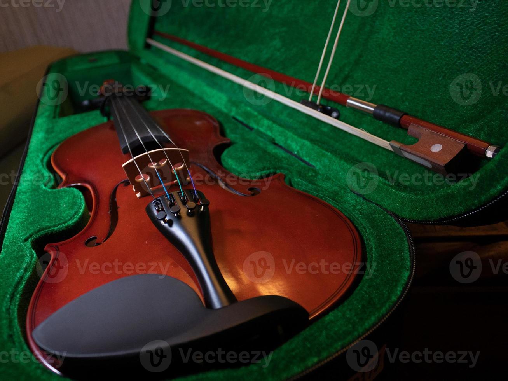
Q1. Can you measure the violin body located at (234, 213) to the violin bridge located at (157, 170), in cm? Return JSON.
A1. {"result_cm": 6.5}

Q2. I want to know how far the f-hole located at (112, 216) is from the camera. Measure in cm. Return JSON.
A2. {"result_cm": 24.9}

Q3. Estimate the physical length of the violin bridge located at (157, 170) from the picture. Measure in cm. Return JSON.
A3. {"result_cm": 4.2}

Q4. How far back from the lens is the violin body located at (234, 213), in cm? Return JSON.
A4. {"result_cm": 23.5}

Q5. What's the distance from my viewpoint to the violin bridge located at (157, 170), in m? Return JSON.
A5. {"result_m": 0.262}

